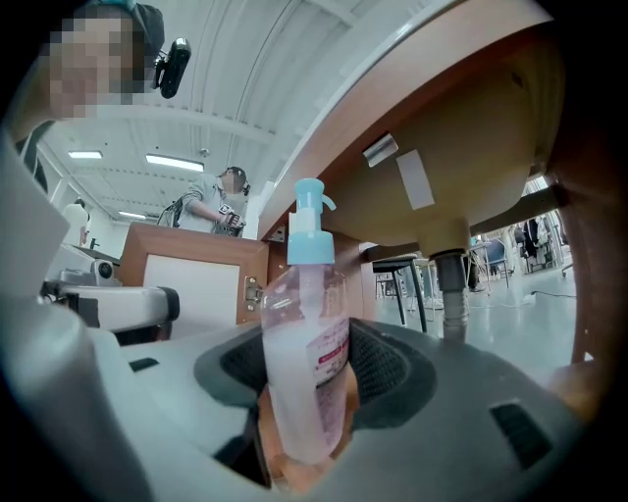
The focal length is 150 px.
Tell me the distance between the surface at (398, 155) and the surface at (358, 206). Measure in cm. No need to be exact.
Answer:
roughly 8 cm
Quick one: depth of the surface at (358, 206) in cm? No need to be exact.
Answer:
roughly 20 cm
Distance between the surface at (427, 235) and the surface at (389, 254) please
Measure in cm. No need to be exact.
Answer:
roughly 27 cm
